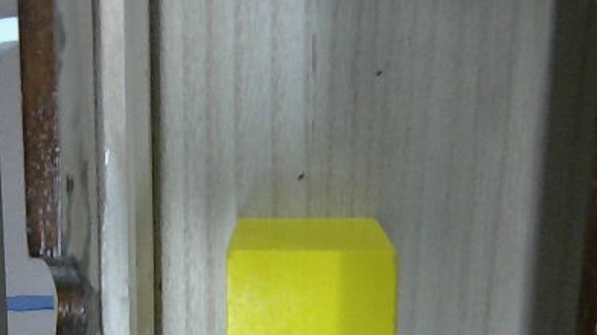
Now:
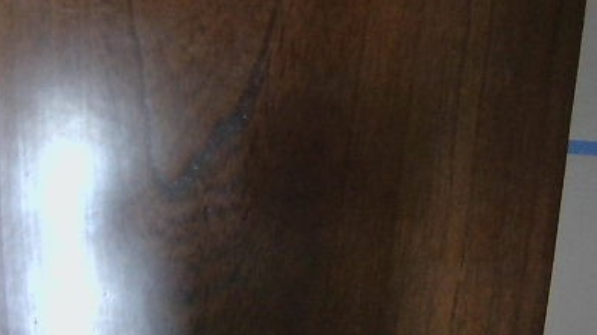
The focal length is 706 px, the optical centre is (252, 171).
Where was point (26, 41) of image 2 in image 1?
out of view
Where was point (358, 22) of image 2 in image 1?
out of view
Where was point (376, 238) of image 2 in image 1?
out of view
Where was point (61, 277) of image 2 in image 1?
out of view
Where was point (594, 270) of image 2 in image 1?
out of view
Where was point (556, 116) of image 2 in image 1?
out of view
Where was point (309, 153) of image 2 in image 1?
out of view
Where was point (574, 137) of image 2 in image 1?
out of view
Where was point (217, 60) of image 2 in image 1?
out of view
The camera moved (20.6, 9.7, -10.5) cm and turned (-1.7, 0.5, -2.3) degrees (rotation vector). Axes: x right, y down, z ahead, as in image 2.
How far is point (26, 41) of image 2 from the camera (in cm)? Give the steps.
Same point in image 1: out of view, so can't triangulate
Depth ≈ 27.2 cm
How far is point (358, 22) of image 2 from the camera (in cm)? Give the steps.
Same point in image 1: out of view, so can't triangulate
Depth ≈ 27.2 cm
